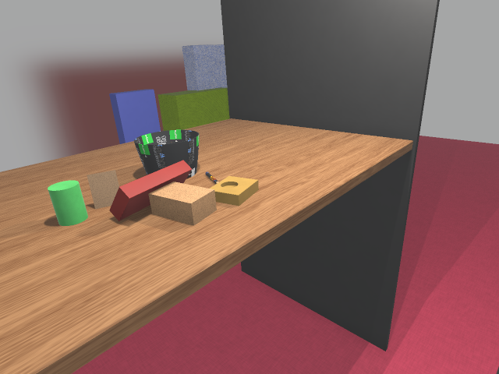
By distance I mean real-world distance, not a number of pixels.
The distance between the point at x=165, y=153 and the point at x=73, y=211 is 23.1 centimetres.
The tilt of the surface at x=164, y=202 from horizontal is 89 deg.
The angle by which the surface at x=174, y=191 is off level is 0 deg.
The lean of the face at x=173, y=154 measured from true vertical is 9 deg.
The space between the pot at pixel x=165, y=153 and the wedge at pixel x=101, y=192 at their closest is 9.7 centimetres.
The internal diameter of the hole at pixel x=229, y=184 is 3.7 centimetres.
